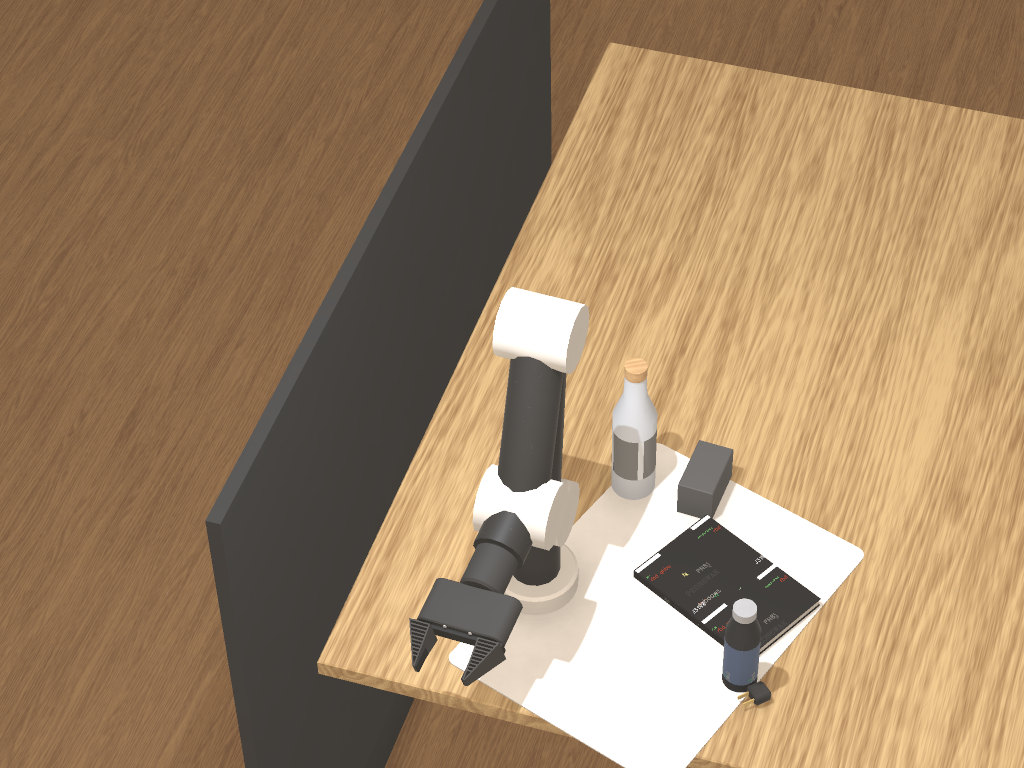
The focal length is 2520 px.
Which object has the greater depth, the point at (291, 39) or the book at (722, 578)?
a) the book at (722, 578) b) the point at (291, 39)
b
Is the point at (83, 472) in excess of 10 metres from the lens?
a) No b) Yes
a
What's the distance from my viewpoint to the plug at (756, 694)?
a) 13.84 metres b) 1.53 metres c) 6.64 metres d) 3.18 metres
d
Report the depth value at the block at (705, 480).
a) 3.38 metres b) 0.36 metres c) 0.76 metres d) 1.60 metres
a
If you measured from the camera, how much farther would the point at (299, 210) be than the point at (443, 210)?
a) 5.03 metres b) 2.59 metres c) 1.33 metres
c
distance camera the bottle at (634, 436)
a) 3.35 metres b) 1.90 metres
a
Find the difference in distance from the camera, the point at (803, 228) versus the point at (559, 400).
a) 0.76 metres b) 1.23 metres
a
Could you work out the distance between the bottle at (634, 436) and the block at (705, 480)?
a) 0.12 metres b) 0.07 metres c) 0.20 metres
a
